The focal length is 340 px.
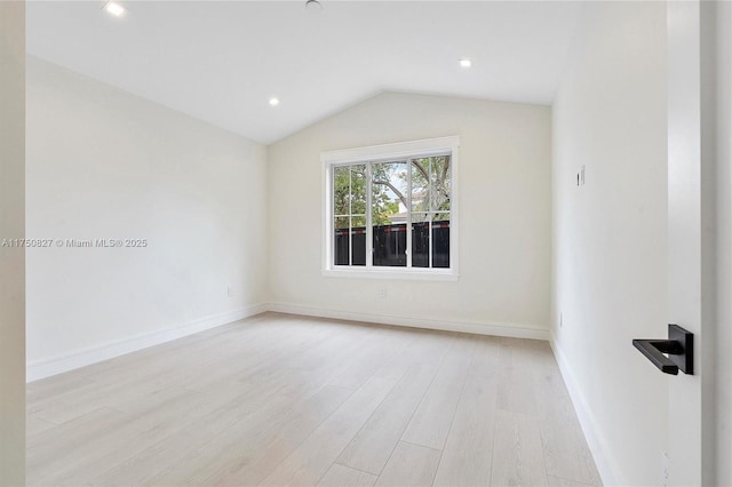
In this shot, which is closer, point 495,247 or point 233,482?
point 233,482

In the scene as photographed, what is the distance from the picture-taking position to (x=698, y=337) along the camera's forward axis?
49 centimetres

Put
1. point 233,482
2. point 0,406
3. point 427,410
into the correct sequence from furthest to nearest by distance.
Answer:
point 427,410 > point 233,482 > point 0,406

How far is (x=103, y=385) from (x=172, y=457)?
1306 mm

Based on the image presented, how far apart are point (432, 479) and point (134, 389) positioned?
220cm

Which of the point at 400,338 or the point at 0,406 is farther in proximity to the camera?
the point at 400,338

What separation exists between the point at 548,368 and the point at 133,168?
4261mm

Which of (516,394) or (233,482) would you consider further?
(516,394)

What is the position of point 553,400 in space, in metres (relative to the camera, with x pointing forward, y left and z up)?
(2.28, -1.26, -1.06)

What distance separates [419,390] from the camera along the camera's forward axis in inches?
96.3

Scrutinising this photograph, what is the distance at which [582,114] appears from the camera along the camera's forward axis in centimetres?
208

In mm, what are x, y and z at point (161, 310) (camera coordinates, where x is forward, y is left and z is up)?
(3594, 2174, -713)

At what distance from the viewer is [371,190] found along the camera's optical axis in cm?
465

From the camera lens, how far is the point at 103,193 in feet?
10.1

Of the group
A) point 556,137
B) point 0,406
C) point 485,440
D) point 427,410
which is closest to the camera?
point 0,406

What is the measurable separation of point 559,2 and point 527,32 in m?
0.35

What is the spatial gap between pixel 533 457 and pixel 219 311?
3.76 metres

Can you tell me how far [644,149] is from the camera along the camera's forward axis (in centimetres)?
114

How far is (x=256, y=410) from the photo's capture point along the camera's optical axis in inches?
84.4

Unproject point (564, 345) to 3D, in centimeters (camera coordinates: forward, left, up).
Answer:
(273, -161, -83)

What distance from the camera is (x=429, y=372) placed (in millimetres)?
2777

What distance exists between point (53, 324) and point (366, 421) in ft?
8.75

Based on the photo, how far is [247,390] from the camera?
8.00 feet
